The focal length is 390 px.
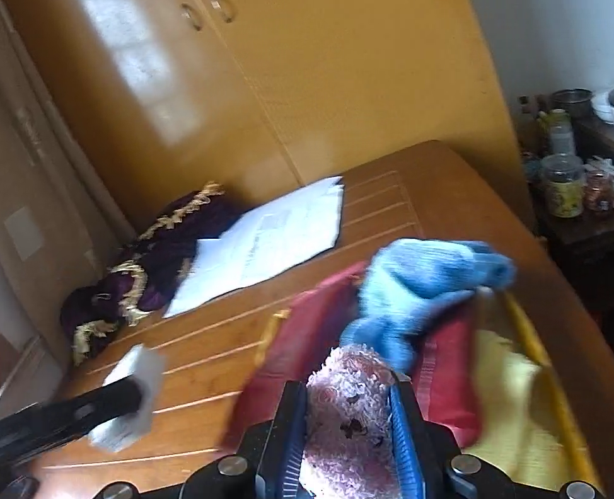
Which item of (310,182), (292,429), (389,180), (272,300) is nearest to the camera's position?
(292,429)

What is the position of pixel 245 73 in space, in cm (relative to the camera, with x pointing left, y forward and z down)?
(12.0, 67.2, -33.2)

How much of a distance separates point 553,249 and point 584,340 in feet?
2.589

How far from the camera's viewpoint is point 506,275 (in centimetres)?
22.1

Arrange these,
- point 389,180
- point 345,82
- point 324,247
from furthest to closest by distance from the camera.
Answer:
point 345,82, point 389,180, point 324,247

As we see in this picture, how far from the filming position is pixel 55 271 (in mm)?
638

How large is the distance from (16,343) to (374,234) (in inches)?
25.62

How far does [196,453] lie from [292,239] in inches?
13.78

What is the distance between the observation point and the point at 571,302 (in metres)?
0.258

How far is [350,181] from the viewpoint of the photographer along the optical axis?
2.250ft

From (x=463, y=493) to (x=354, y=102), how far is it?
0.707 m

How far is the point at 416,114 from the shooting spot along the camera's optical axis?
68.9cm

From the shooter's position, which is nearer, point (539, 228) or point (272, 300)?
point (272, 300)

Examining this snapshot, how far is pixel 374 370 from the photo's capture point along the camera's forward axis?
11.5cm

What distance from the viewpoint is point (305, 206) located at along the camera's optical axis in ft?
2.219

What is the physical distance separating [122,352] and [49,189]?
1.240 feet

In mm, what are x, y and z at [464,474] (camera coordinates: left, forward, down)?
(-31, 64, 45)

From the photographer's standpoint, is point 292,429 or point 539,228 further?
point 539,228

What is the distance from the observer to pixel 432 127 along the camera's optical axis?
27.54 inches

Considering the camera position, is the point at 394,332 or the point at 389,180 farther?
the point at 389,180

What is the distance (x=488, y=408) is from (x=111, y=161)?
0.863 metres

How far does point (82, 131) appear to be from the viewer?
75.2 cm

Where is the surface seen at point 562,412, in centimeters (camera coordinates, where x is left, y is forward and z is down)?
(-13.6, 16.1, 8.5)
